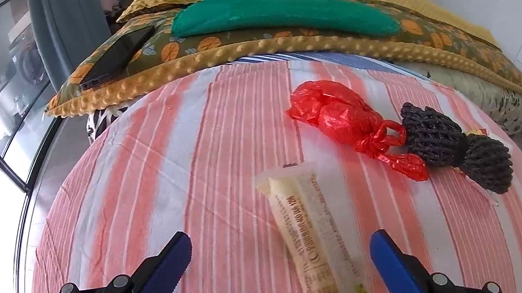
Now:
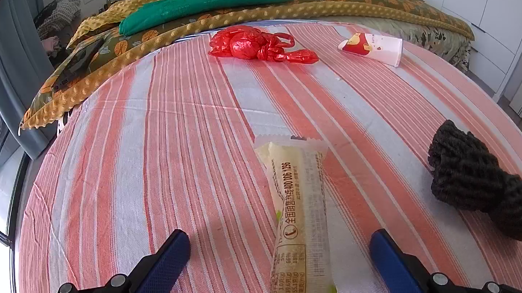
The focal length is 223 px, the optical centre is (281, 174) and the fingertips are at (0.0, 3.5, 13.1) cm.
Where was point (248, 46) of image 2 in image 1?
[346, 130]
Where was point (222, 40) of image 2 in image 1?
[310, 102]
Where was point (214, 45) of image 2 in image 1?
[296, 105]
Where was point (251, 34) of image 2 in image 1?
[354, 113]
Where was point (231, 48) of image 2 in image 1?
[321, 121]
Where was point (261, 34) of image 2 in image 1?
[366, 114]
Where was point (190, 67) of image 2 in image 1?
[256, 126]
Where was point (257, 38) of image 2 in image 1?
[360, 120]
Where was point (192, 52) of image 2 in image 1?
[262, 94]
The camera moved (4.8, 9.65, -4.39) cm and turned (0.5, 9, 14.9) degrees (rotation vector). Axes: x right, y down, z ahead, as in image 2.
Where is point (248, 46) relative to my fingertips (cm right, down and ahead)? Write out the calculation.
In image 1: (346, 130)
Lens distortion: too large to triangulate
Depth ≈ 20.6 cm
Right of the camera ≈ -3.5 cm
Down from the camera ≈ -13.5 cm
From the fingertips = (right, down, depth) − fingertips = (-3.5, -13.5, 20.6) − (0.0, 3.5, 13.1) = (-3.5, -17.0, 7.5) cm
Would closing now pinch that exact spot? no
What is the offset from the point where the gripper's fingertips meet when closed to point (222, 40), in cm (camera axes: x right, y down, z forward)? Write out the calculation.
In image 1: (310, 102)
Lens distortion: too large to triangulate
Depth ≈ 21.2 cm
Right of the camera ≈ -6.7 cm
Down from the camera ≈ -15.1 cm
From the fingertips = (right, down, depth) − fingertips = (-6.7, -15.1, 21.2) − (0.0, 3.5, 13.1) = (-6.7, -18.6, 8.1) cm
Would closing now pinch that exact spot? no
